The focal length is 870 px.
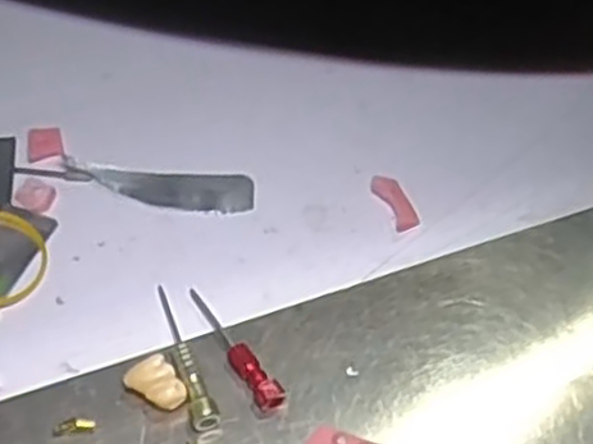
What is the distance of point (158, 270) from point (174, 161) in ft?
0.184

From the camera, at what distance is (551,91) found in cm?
41.9

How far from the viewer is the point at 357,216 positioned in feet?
1.180

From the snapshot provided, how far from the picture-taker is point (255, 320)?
32.6 centimetres

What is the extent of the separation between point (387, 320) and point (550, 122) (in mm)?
141

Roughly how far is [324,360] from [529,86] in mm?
188

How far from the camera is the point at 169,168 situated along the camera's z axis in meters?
0.374

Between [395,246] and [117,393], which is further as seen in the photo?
[395,246]

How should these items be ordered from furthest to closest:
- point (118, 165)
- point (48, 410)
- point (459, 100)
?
point (459, 100), point (118, 165), point (48, 410)

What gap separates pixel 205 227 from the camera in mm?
356

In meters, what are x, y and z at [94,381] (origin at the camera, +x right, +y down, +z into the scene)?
(-0.070, 0.056, 0.310)

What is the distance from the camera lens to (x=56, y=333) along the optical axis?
0.323m

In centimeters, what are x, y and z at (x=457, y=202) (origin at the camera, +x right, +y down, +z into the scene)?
(6.9, -0.8, 36.8)

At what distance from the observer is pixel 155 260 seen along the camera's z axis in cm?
34.5

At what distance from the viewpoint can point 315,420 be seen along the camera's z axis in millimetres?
298

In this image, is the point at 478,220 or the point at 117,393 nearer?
the point at 117,393

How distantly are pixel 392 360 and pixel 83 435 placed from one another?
0.110 m

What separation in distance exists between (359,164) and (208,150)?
0.213ft

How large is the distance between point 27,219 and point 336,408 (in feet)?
0.479

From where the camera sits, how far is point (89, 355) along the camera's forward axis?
317 millimetres

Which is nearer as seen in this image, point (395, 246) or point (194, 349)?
point (194, 349)

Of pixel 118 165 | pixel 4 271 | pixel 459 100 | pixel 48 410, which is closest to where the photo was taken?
pixel 48 410

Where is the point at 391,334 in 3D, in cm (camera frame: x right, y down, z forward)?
(3.6, 4.2, 32.2)
